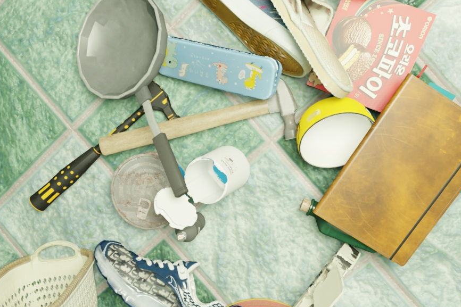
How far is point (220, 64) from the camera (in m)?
0.730
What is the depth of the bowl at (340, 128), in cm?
73.9
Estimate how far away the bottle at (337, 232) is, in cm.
77.2
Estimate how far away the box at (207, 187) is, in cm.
76.3
